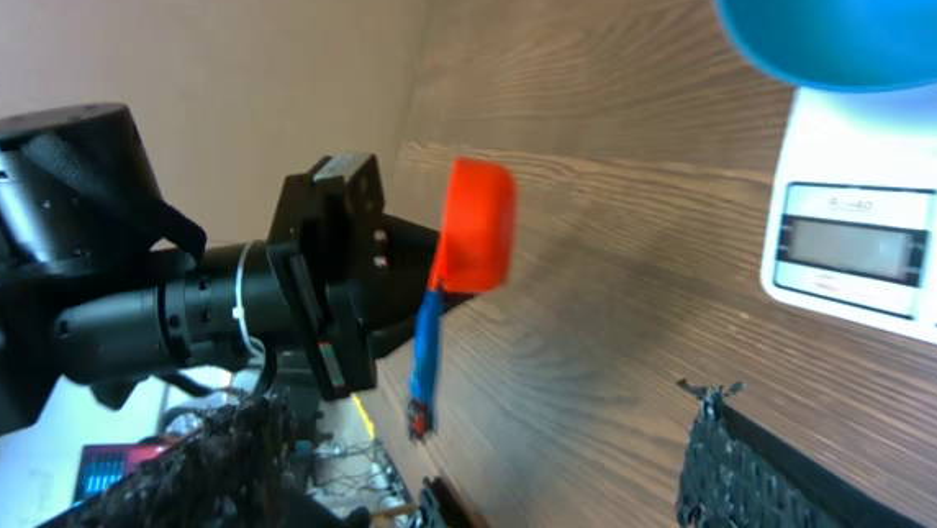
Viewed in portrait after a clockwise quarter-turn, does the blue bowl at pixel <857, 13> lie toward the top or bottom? bottom
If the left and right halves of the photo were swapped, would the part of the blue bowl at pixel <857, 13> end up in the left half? yes
